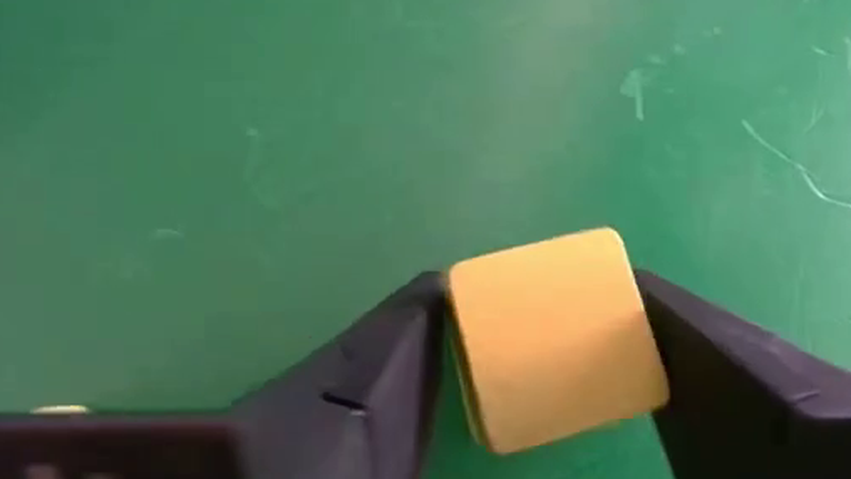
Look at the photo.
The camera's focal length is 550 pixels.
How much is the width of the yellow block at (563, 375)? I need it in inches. 1.2
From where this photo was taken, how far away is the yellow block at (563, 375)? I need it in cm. 8.3
